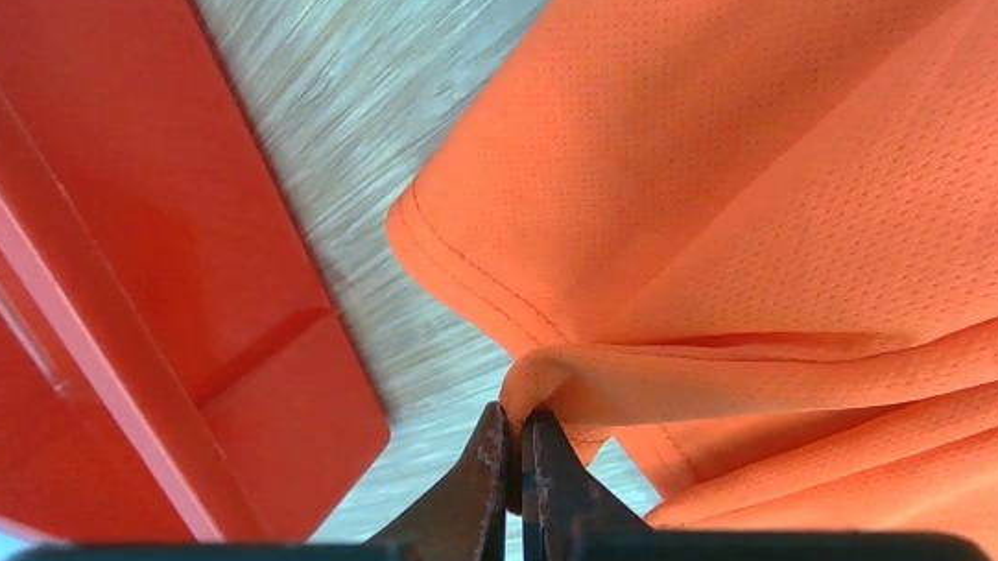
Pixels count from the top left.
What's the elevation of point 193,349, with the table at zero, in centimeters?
Its height is 5.5 cm.
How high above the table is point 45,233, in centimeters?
Its height is 7.3 cm.
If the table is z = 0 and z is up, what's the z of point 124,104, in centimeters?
Its height is 3.7 cm.
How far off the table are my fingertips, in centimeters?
The tips are 4.6 cm up.
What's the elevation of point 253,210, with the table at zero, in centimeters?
Its height is 1.6 cm.
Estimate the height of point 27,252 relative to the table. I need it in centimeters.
Its height is 7.7 cm.
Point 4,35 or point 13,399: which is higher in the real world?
Point 4,35 is higher.
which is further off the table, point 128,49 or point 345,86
It's point 128,49.
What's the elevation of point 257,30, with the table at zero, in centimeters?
Its height is 0.0 cm.
